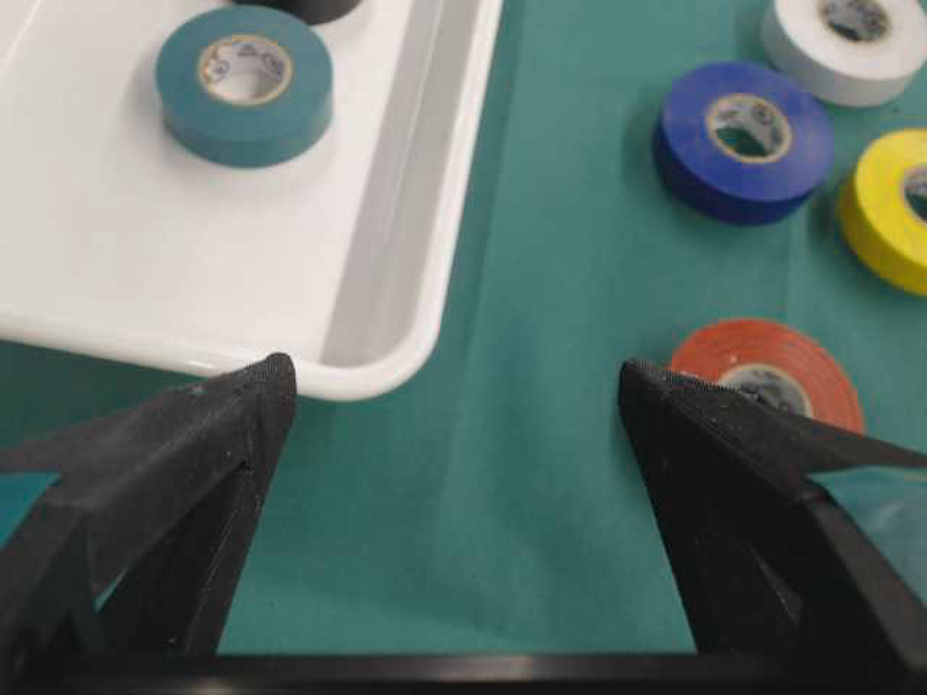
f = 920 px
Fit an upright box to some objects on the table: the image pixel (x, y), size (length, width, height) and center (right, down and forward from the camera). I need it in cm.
1. blue tape roll: [245, 86]; [6.8, 6.8, 2.1]; [-8.9, -10.5, 37.9] cm
2. blue tape roll: [739, 144]; [7.4, 7.1, 2.0]; [11.9, -8.6, 39.8] cm

